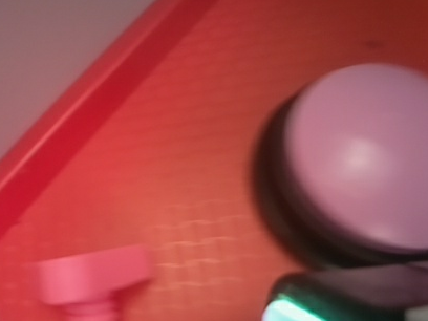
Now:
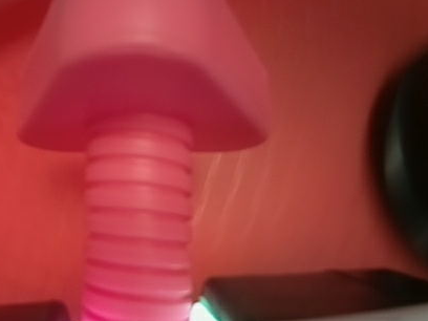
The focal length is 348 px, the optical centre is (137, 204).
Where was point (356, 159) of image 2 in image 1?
[257, 229]
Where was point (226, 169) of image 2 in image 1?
[161, 277]
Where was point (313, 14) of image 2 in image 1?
[184, 133]
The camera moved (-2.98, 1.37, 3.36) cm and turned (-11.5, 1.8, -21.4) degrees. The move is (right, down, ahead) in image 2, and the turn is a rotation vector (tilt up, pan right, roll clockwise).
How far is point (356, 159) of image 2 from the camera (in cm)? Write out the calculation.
Match in image 1: (257, 229)
Lens distortion: too large to triangulate
Estimated depth: about 11.3 cm
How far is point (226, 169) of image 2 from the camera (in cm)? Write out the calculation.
Match in image 1: (161, 277)
Lens distortion: small
Corrected for the turn = (161, 277) rotated by (11.5, -1.8, 21.4) degrees = (135, 209)
Parallax in x = 135 - 226 = -91 px
Pixels from centre = 135 - 137 = -2 px
Depth = (focal length * move right - pixels from centre * move ahead) / parallax = (348 * (-2.98) - (-2) * 3.36) / (-91) = (-1037.04 - (-6.72)) / (-91) = -1030.32 / (-91) = 11.3 cm
